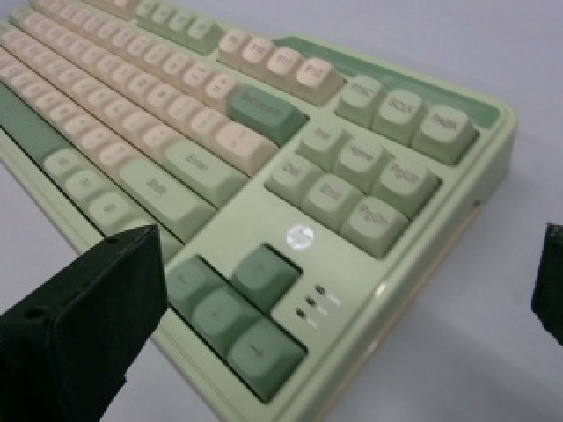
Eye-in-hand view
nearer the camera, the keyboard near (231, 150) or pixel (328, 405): pixel (328, 405)
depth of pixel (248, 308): 0.124 meters
